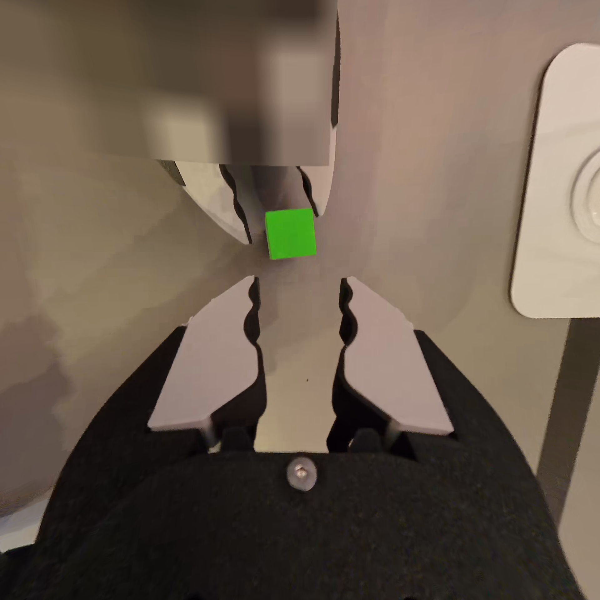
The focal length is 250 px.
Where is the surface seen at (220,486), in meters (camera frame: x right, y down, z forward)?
(-0.015, 0.035, 0.047)

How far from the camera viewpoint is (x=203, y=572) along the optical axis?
3.8 cm

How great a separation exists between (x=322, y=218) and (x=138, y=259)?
0.500 feet

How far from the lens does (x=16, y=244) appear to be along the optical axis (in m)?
0.189

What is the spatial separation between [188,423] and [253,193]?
182 mm

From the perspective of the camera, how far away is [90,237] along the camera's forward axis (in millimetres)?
194

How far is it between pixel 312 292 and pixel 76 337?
0.198 m

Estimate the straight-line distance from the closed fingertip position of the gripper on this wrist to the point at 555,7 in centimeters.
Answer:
30.6

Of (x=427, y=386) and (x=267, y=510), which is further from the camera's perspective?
(x=427, y=386)

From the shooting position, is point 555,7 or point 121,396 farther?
point 555,7

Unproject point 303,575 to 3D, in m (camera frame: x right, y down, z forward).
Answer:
(0.001, 0.042, 0.038)

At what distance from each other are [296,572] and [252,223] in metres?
0.200

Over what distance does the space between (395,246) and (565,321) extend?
0.194m

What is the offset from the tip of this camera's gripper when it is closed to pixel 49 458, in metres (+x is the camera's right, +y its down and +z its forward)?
(-0.219, 0.149, 0.076)

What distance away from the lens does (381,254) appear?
0.221 metres

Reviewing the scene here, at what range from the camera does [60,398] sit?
21.2 cm

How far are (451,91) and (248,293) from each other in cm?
23.9

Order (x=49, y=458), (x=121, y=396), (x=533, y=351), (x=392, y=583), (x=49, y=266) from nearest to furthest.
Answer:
(x=392, y=583)
(x=121, y=396)
(x=49, y=266)
(x=49, y=458)
(x=533, y=351)

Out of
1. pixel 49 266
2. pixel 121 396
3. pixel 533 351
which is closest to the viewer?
pixel 121 396

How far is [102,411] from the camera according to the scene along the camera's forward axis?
63 millimetres

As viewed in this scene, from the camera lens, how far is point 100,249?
0.645ft

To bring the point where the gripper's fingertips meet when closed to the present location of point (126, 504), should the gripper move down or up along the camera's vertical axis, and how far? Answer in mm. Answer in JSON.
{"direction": "down", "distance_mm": 47}

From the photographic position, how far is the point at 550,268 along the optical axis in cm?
23.5

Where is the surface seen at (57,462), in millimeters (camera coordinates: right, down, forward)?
(-212, 142, 221)

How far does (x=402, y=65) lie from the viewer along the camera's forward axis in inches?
7.74

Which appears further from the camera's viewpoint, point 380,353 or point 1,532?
point 1,532

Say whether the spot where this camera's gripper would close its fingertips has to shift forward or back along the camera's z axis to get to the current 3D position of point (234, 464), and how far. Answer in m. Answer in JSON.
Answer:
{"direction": "back", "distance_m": 0.093}
